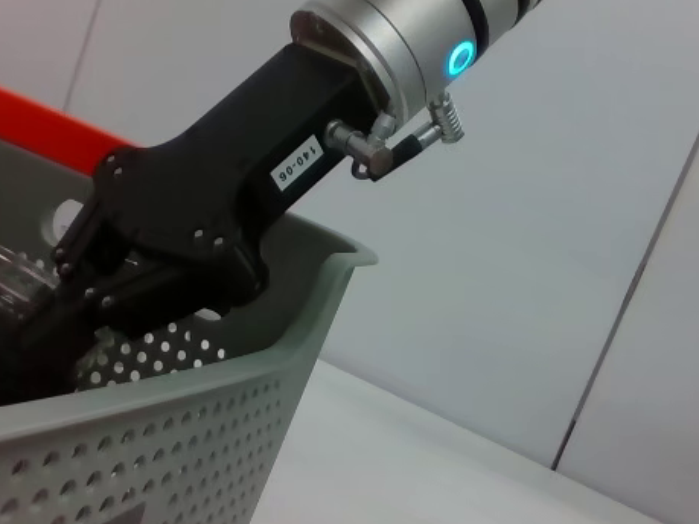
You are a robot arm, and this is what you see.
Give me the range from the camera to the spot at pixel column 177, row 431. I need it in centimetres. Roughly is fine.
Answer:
28 centimeters
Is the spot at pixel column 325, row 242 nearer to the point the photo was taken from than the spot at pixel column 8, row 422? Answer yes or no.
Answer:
No
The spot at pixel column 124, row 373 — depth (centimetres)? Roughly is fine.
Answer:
46 centimeters
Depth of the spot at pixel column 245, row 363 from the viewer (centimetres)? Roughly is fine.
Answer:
30 centimeters
